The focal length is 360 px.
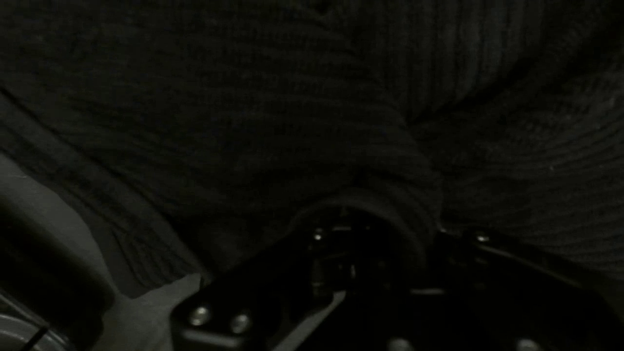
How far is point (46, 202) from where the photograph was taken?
22.6 centimetres

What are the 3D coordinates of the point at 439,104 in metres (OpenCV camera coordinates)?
(0.050, -0.028, 0.142)

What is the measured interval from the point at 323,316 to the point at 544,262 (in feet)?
0.23

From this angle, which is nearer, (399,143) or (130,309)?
(399,143)

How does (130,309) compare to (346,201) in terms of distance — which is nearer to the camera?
(346,201)

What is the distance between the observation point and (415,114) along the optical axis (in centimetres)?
14.5

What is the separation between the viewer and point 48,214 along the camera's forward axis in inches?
9.12

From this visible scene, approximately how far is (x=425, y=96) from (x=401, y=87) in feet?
0.03

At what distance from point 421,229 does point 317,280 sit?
0.132 feet

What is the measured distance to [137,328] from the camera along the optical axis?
0.903ft

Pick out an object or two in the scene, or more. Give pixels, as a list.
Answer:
- dark ribbed cloth (219, 122)

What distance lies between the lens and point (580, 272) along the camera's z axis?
0.10 m

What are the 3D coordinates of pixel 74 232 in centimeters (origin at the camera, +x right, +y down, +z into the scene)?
(-15.6, 3.8, 23.5)

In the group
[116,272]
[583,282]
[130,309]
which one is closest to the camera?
[583,282]

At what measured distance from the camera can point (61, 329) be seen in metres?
0.21

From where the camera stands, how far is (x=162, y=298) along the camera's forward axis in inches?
9.91

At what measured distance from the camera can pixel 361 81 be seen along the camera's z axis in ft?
0.45
